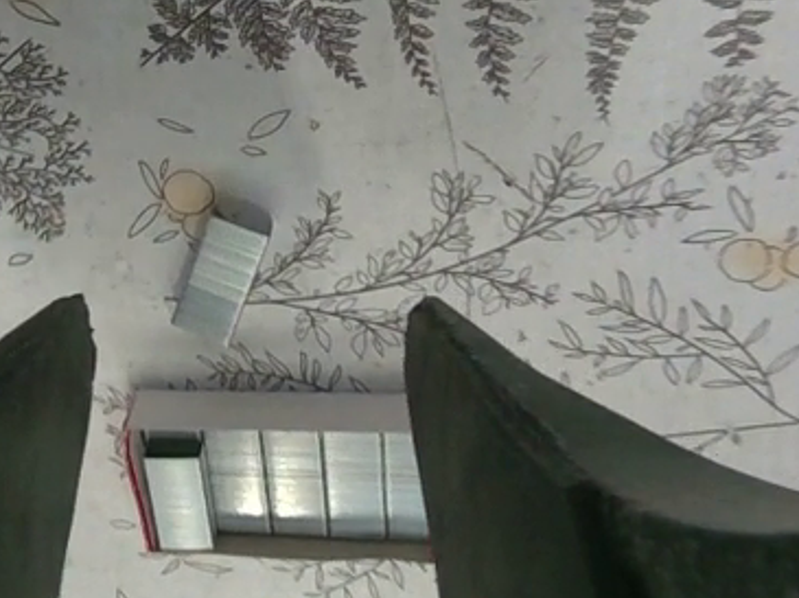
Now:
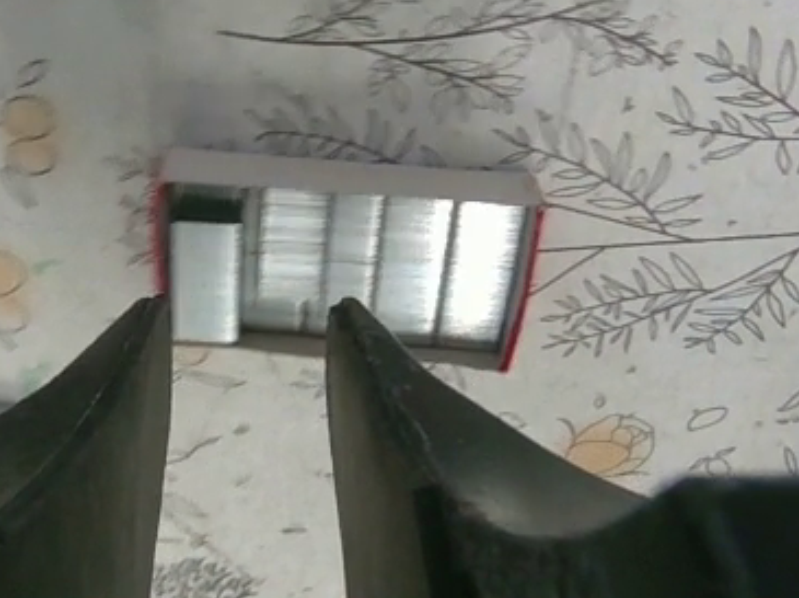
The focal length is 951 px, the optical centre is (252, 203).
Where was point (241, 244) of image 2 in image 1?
[206, 470]
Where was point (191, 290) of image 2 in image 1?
[168, 509]
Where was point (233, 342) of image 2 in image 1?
[211, 549]
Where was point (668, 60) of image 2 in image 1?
[550, 299]
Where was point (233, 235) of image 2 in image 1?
[197, 465]
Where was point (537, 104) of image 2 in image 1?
hidden
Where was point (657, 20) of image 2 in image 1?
[533, 269]
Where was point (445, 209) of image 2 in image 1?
[374, 439]
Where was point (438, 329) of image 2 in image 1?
[388, 528]
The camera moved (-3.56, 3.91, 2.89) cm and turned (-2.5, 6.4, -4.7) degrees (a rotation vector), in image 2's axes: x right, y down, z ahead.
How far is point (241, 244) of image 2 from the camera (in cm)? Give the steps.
Same point in image 1: (206, 470)
Lens distortion: small
Corrected for the turn = (206, 470) rotated by (2.5, -6.4, 4.7) degrees = (80, 420)
Disparity in y = 420 - 244 = 176 px
Pixels from centre = 420 - 203 = 217 px
Depth = (focal length × move down - pixels from centre × move ahead) / disparity = (951 × 3.91 - 217 × 2.89) / 176 = (3718.41 - 627.13) / 176 = 3091.28 / 176 = 17.6 cm
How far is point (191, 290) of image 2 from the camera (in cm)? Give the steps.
Same point in image 1: (168, 509)
Lens distortion: small
Corrected for the turn = (168, 509) rotated by (2.5, -6.4, 4.7) degrees = (38, 456)
Disparity in y = 456 - 290 = 166 px
Pixels from centre = 456 - 203 = 253 px
Depth = (focal length × move down - pixels from centre × move ahead) / disparity = (951 × 3.91 - 253 × 2.89) / 166 = (3718.41 - 731.17) / 166 = 2987.24 / 166 = 18.0 cm
